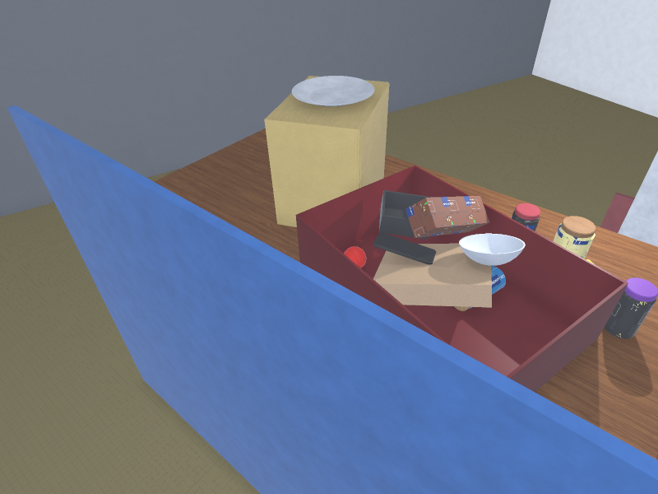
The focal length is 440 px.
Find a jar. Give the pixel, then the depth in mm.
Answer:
[576, 235], 1092 mm

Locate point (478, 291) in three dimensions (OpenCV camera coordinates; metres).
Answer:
(0.308, 0.092, 0.914)

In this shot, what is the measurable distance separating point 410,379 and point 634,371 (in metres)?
0.626

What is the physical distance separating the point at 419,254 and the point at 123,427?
1.426m

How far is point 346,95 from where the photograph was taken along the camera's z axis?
48.80 inches

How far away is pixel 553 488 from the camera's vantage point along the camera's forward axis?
0.506m

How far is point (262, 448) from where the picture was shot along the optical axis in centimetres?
122.6

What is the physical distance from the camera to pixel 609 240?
48.95 inches

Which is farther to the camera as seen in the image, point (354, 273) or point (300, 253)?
point (300, 253)

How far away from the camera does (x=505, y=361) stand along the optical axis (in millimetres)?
940

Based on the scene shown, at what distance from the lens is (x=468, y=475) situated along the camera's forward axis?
23.98 inches

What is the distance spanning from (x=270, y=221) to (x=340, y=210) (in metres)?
0.285

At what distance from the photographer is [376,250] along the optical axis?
1.233 meters

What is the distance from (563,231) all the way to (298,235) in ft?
2.190

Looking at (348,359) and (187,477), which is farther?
(187,477)

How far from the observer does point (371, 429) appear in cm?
73.0

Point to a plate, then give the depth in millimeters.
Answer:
(333, 90), 1267 millimeters

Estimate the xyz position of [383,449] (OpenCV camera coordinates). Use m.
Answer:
(0.091, 0.336, 0.738)

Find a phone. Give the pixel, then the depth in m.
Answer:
[405,248], 1.054 m

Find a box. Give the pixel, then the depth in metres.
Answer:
(447,216), 0.999 metres

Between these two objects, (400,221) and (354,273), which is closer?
(354,273)
